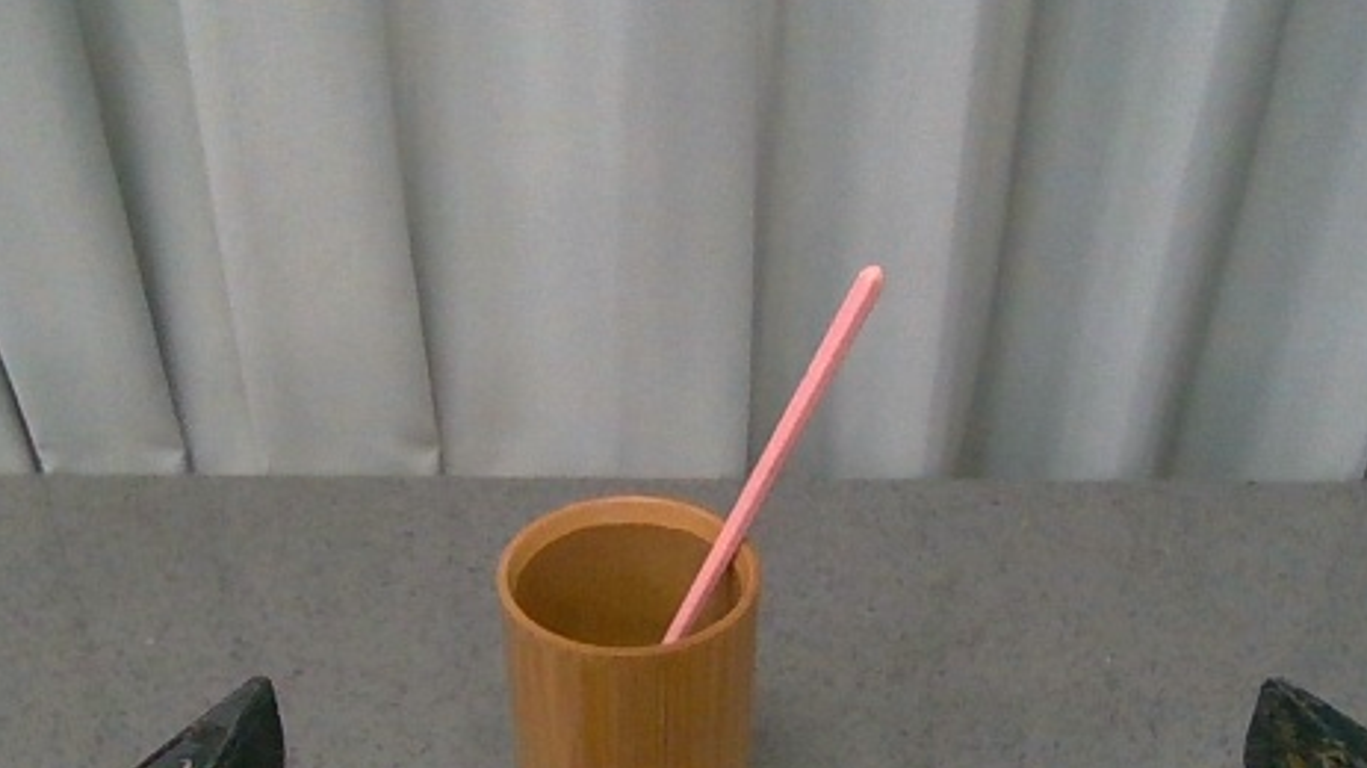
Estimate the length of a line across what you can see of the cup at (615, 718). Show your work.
Physical size ≈ 7.5 cm
Endpoints: (516, 729), (751, 704)
Size in the image = sqrt((751 - 516)^2 + (729 - 704)^2) = 236 px
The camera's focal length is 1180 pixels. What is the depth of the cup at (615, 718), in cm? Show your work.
Depth = focal length * physical size / size in the image = 1180 * 7.5 / 236 = 37.5 cm
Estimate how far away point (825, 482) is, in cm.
64.9
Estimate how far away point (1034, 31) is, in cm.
58.5
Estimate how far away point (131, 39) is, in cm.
55.8
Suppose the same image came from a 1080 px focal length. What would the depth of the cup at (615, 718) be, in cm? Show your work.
Depth = focal length * physical size / size in the image = 1080 * 7.5 / 236 = 34.3 cm
